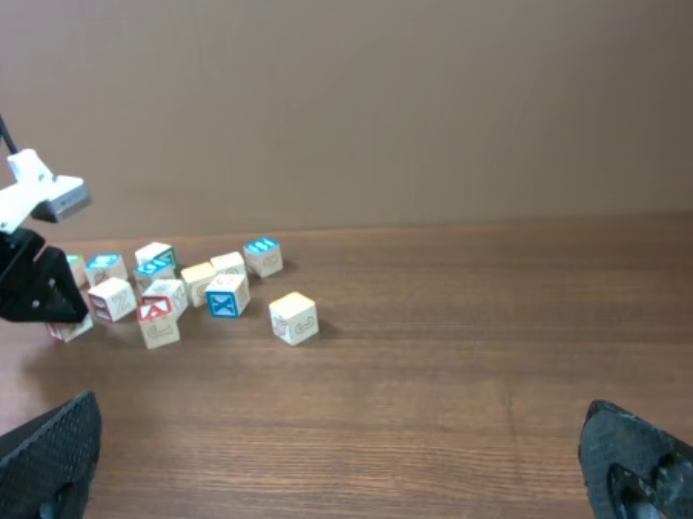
Operator: Nudging the bird cube @ (111, 295) sideways with fingers on its right side in the camera's view: toward the gripper or away from the gripper?
Robot: away from the gripper
Operator: Would shifting the gripper to the right, as the camera sees it, shrink its sideways misalignment with the pale cube @ (197, 275)?
Robot: no
